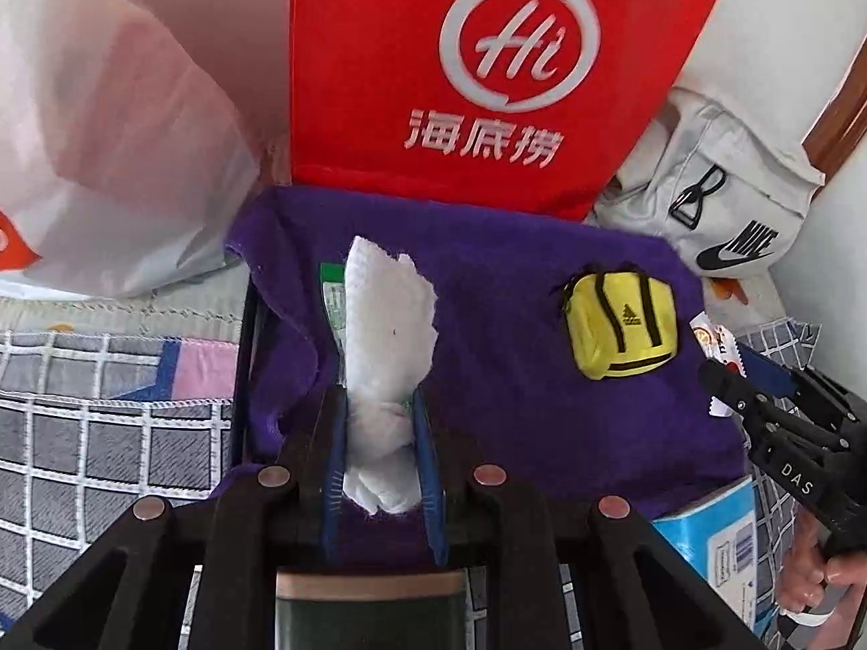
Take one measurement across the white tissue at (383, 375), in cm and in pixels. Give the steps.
True span ≈ 2.5 cm
Edges: (344, 375), (425, 376)
Span in the image = √((425 − 344)² + (376 − 375)²) = 81 px
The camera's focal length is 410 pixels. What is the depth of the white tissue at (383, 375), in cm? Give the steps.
Distance = focal length × true span / span in the image = 410 × 2.5 / 81 = 12.7 cm
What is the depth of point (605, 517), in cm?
5.9
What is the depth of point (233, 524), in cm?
6.0
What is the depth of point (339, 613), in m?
0.119
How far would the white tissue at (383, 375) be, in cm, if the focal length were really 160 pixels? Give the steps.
Distance = focal length × true span / span in the image = 160 × 2.5 / 81 = 4.9 cm
